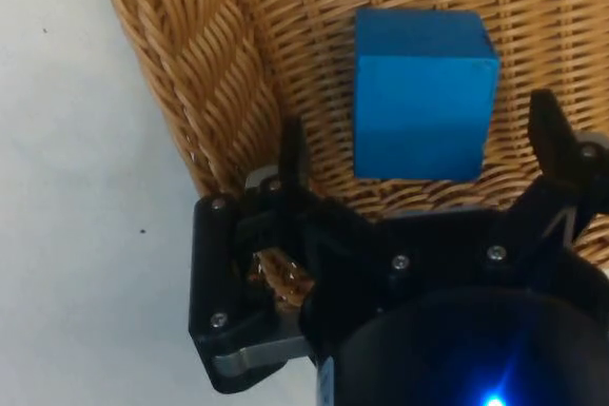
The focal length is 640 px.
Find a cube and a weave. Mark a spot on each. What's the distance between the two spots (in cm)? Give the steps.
Cube: pixel (423, 95), depth ≈ 22.8 cm
Weave: pixel (211, 37), depth ≈ 24.7 cm
Offset across the image ≈ 8.3 cm
Depth offset = 24.7 − 22.8 = 1.9 cm
Straight-line distance = √(offset across the image² + depth offset²) = √(8.3² + 1.9²) = 8.5 cm
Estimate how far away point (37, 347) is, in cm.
40.4
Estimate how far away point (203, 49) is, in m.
0.243
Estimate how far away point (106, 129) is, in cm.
31.1
